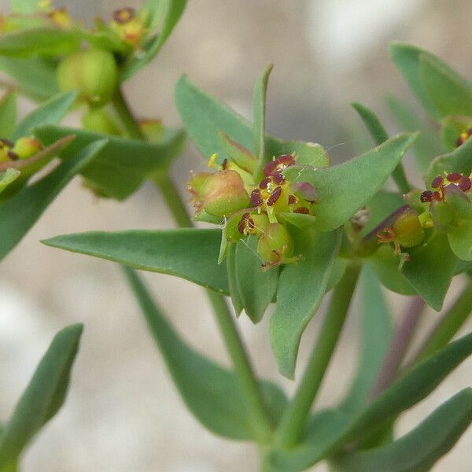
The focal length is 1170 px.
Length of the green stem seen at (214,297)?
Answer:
Probably 0.019 m.
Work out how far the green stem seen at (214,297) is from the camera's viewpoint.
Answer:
Approximately 0.060 m.
